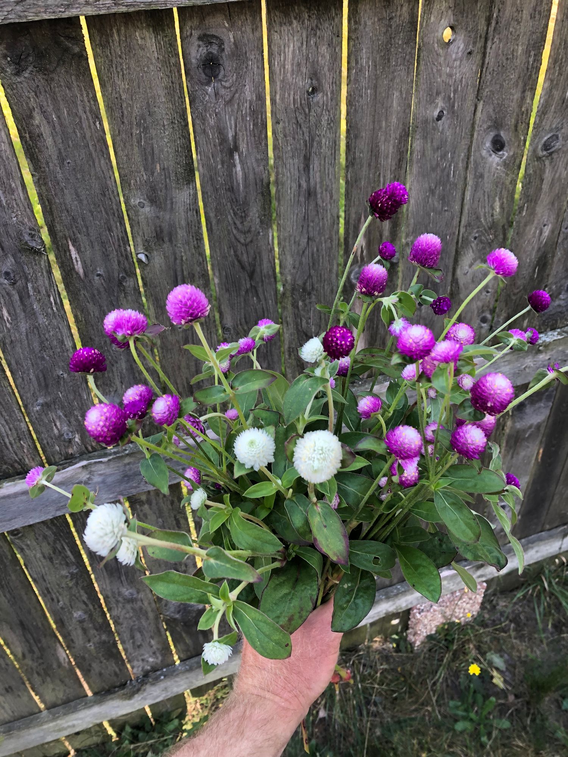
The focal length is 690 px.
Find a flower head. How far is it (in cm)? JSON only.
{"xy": [317, 455], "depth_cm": 48.0}
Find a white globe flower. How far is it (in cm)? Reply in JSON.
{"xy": [104, 527], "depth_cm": 44.3}
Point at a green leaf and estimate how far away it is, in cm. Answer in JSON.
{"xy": [353, 599], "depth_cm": 58.4}
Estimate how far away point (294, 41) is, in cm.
74.0
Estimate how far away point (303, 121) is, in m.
0.79
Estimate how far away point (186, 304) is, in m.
0.51
